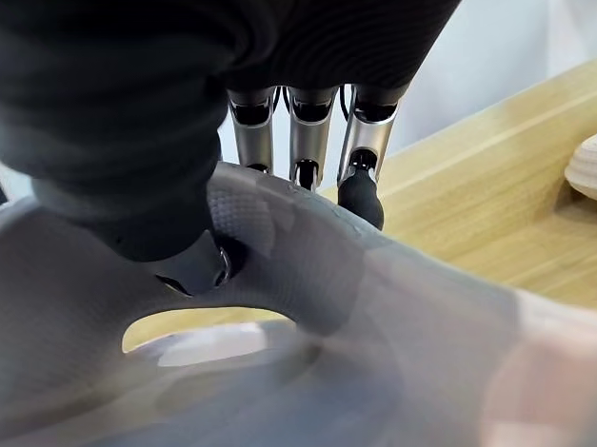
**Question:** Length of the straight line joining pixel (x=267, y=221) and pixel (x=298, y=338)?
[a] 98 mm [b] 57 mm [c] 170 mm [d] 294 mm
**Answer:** b

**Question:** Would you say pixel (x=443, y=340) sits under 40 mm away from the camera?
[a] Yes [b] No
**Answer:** b

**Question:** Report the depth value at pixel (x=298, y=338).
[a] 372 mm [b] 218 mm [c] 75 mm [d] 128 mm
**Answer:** d

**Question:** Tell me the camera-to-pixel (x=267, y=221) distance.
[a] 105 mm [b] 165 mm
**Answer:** a

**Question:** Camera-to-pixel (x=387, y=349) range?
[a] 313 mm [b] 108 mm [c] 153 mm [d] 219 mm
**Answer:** b

